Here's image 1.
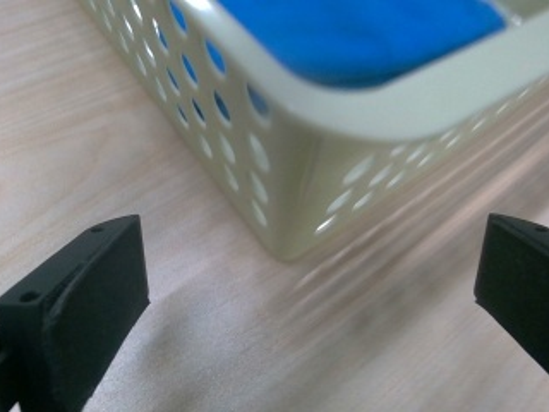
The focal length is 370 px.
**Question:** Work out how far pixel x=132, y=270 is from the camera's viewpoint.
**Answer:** Around 8.5cm

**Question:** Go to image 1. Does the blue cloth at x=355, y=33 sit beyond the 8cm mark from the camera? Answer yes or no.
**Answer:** Yes

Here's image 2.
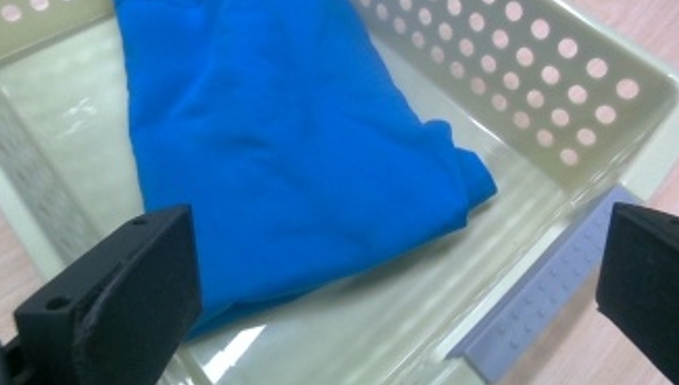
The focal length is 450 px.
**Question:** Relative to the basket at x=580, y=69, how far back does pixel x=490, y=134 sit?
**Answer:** Around 5.7cm

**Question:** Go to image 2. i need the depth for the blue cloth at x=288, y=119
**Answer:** Around 21.4cm

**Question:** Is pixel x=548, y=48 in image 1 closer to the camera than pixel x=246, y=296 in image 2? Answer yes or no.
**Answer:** Yes

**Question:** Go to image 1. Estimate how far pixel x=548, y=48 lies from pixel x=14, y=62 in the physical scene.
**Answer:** Around 18.9cm

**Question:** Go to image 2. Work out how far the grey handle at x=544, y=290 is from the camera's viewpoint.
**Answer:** Around 12.1cm

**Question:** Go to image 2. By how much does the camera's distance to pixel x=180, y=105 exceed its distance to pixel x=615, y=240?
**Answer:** Around 15.0cm

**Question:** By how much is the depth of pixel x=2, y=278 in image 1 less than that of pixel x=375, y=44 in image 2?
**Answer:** 16.7cm

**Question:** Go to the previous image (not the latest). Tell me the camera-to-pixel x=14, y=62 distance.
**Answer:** Around 15.9cm

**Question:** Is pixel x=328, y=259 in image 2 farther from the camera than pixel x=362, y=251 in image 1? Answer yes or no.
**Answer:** Yes

